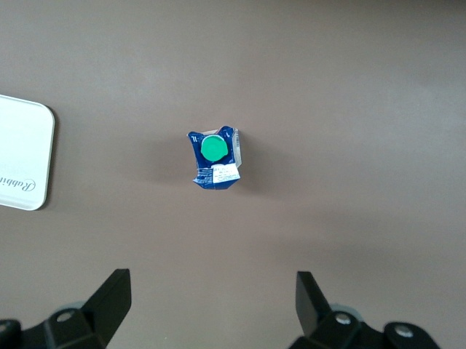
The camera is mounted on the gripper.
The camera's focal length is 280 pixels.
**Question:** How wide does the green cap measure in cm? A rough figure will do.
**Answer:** Around 3 centimeters, I'd say.

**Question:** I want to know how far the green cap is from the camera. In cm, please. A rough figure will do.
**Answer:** I'd estimate 35 centimeters.

